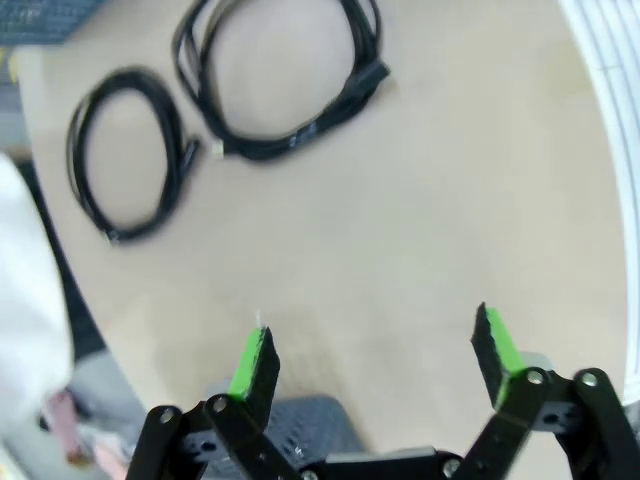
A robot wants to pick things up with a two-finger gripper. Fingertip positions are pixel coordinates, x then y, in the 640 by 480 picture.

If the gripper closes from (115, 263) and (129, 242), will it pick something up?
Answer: No

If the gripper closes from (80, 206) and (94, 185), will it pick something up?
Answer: Yes

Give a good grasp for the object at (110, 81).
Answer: [[121, 64], [121, 103]]

